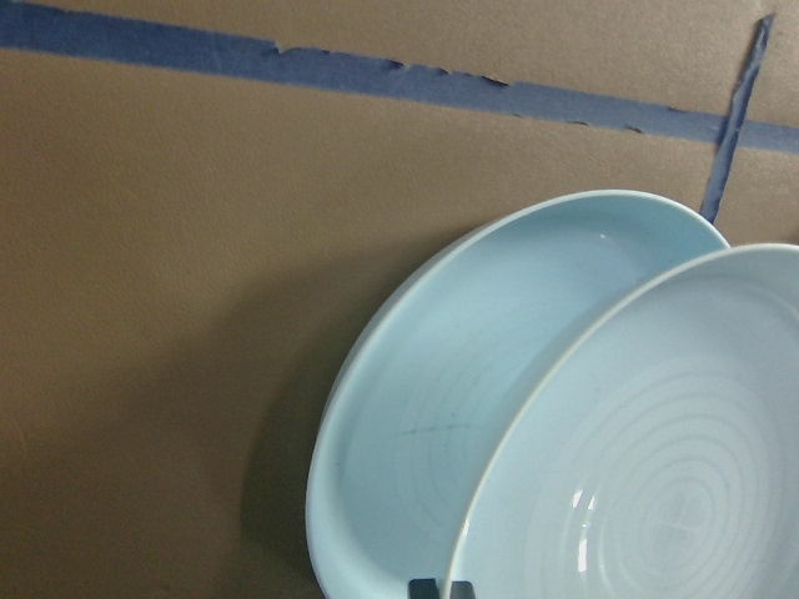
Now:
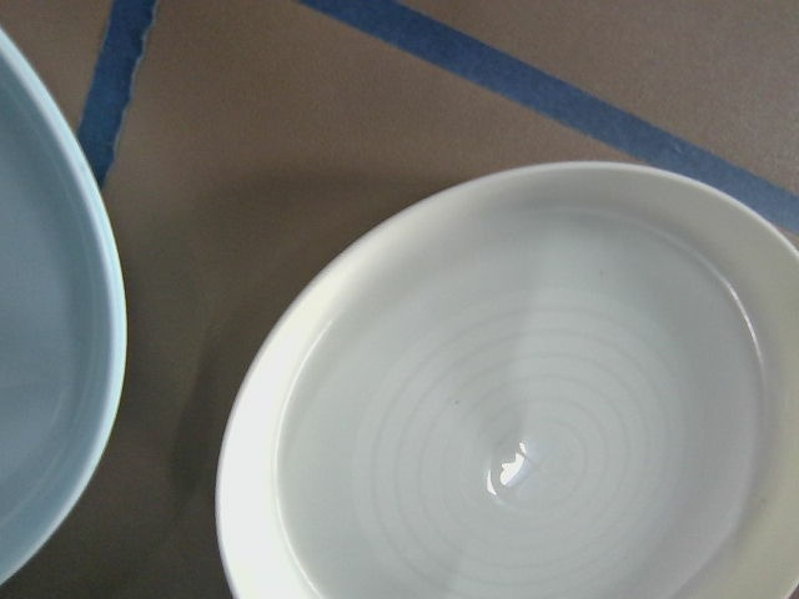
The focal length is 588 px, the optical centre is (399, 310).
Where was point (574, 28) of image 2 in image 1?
out of view
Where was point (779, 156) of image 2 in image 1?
out of view
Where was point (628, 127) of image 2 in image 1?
out of view
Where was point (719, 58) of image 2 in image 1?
out of view
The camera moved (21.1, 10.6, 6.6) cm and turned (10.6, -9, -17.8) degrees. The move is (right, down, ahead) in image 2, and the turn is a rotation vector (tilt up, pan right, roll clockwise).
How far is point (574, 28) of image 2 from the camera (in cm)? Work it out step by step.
In image 1: out of view, so can't triangulate
Depth ≈ 15.3 cm
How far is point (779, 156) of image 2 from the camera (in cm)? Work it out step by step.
In image 1: out of view, so can't triangulate
Depth ≈ 17.1 cm
